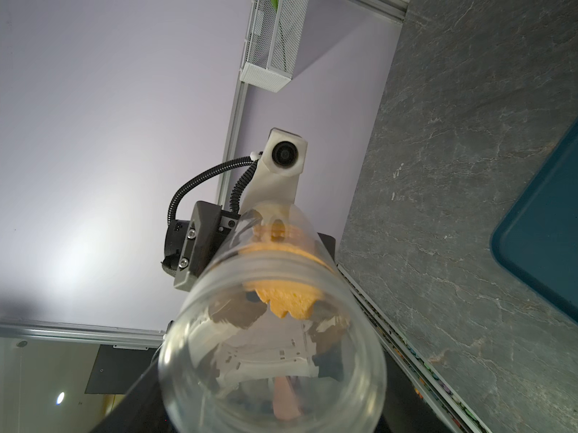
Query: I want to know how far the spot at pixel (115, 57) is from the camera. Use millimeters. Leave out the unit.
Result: 538
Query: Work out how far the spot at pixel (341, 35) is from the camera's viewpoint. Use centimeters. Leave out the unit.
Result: 64.6
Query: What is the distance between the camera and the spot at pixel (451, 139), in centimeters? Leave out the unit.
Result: 46.4
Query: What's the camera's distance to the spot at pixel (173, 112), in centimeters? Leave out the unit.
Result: 59.5
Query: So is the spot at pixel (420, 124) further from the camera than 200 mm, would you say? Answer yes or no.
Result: yes
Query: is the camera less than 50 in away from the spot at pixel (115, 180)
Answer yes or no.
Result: yes
